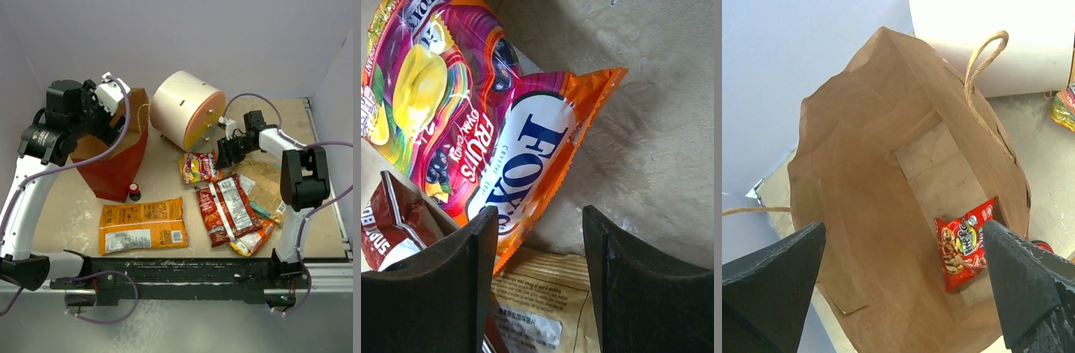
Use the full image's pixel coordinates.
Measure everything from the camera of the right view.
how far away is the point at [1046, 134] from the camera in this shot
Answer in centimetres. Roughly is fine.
Approximately 45 centimetres
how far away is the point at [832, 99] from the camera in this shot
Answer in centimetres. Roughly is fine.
Approximately 33 centimetres
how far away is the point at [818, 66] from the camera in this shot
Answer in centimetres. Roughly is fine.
Approximately 56 centimetres
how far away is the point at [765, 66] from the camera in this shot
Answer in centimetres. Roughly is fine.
Approximately 51 centimetres
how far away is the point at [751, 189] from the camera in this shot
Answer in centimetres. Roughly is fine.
Approximately 72 centimetres
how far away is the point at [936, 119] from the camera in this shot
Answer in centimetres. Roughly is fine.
Approximately 50 centimetres
